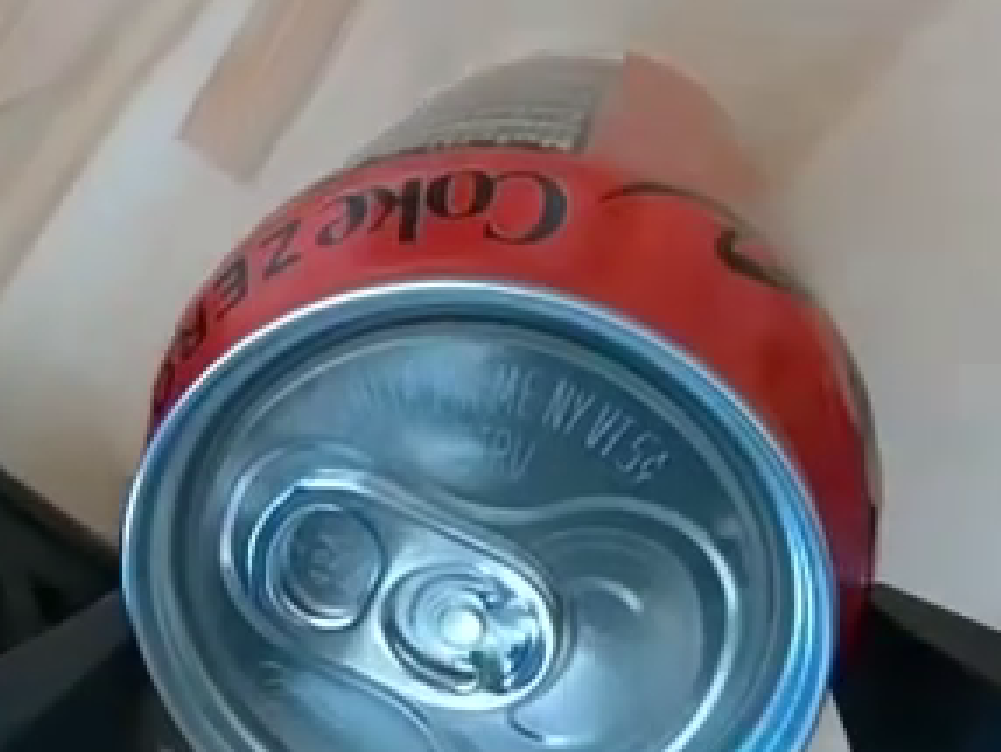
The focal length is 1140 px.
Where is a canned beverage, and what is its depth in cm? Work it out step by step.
Position in the image: (505, 501)
Opposite edges: (158, 688), (835, 336)
Size in the image = √((835 - 158)² + (688 - 336)²) = 763 px
Actual size ≈ 6.0 cm
Distance from the camera = focal length · actual size / size in the image = 1140 · 6.0 / 763 = 9.0 cm
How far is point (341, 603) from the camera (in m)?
0.09
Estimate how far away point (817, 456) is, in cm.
8.0
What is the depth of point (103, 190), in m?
0.21
